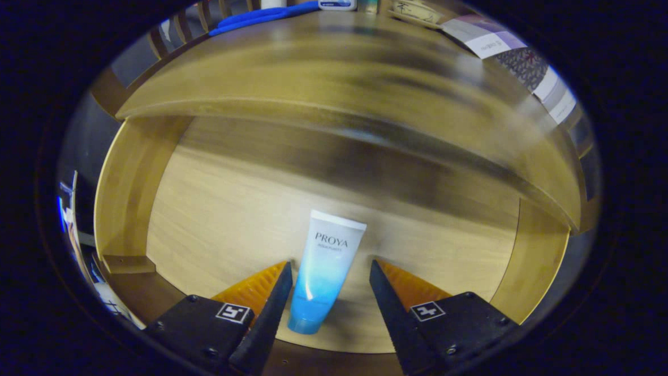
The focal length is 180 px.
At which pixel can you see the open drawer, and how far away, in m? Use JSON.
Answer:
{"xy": [219, 213], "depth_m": 0.165}

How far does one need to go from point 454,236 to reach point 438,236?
0.02 metres

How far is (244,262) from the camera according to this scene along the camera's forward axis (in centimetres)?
15.1

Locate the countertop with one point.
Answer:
(327, 60)

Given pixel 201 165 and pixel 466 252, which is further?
pixel 201 165

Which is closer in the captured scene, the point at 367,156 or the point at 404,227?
the point at 404,227

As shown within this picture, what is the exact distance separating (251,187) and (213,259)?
102 mm

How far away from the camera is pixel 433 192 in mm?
175

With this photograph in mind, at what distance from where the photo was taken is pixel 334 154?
18.6 cm

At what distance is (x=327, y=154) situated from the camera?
186 millimetres

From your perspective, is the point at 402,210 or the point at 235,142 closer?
the point at 402,210

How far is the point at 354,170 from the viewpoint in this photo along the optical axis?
0.595 ft

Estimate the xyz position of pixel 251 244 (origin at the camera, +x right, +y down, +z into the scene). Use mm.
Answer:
(-81, 63, 158)

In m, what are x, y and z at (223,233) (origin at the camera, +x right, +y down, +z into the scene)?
(-0.116, 0.053, 0.159)

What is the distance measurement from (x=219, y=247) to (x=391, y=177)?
7.86 inches

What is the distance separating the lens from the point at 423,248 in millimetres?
158

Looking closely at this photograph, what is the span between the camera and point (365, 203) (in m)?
0.17

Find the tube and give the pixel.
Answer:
[326, 269]

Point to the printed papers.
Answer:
(488, 39)

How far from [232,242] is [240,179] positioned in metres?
0.08

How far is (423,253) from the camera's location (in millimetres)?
156
